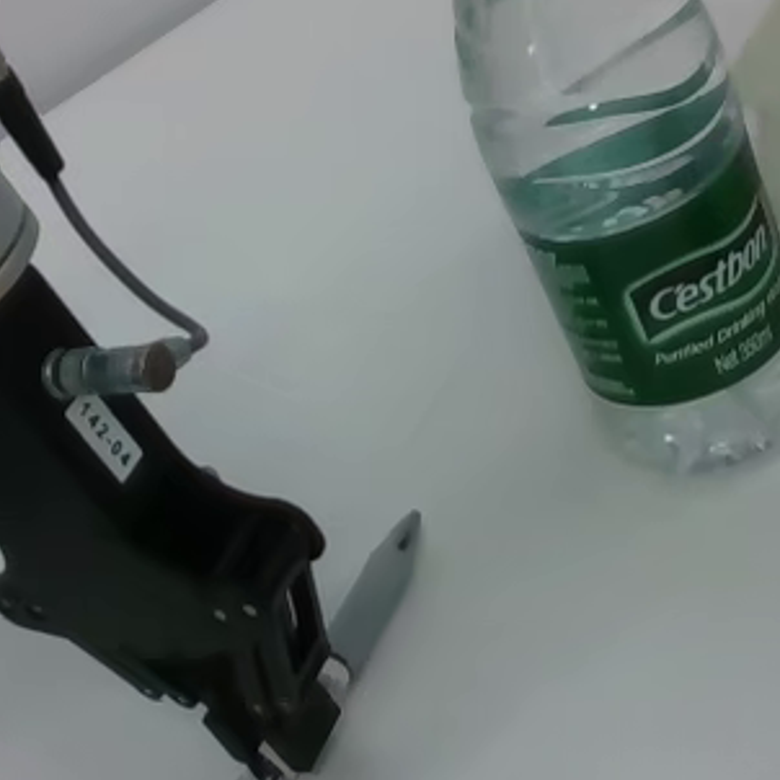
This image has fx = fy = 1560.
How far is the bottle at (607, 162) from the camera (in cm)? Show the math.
Actual size ≈ 5.7 cm
Edge pixels: (501, 196), (743, 121)
Size in the image = √((743 - 501)² + (196 - 121)²) = 253 px
Depth = focal length × actual size / size in the image = 1560 × 5.7 / 253 = 35.1 cm
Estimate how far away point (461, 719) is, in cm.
38.5
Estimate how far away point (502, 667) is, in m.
0.391
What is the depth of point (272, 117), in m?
0.704
